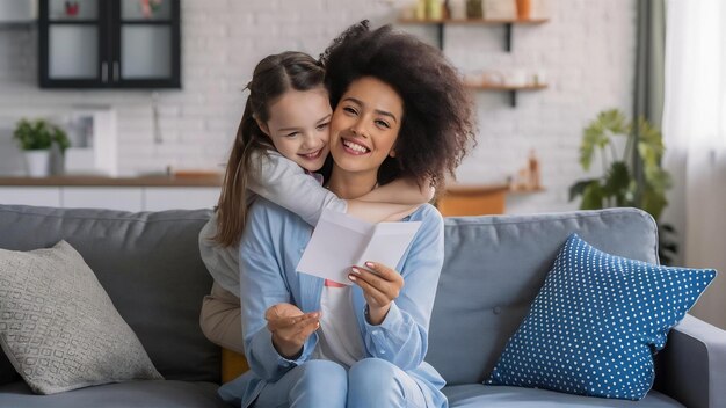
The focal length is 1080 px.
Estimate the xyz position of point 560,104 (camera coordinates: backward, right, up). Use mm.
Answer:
(-6746, 1230, 617)

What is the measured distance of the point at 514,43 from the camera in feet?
22.2

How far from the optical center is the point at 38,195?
5512 mm

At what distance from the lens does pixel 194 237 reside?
2.91m

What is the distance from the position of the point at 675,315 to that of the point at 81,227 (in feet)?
5.18

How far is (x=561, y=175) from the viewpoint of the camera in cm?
675

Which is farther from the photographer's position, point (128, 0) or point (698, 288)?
point (128, 0)

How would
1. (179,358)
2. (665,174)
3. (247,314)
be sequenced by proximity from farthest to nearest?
(665,174)
(179,358)
(247,314)

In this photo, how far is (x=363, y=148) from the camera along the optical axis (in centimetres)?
243

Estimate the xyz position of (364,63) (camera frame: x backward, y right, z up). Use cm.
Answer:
(-249, 0, 32)

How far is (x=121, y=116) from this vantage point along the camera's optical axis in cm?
677

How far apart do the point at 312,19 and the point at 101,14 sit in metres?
1.27

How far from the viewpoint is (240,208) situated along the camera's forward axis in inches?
98.2

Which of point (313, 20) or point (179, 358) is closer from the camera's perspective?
point (179, 358)

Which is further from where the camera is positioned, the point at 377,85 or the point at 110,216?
the point at 110,216

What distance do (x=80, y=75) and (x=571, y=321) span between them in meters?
4.61

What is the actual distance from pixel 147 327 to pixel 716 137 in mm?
3548

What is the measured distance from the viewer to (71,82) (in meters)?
6.59

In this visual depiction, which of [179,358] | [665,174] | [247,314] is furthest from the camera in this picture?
[665,174]

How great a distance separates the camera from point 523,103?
22.1 ft

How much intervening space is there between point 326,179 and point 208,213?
1.58ft

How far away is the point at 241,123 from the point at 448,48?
4.33 metres

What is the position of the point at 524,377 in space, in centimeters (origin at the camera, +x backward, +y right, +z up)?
(-276, 41, -44)
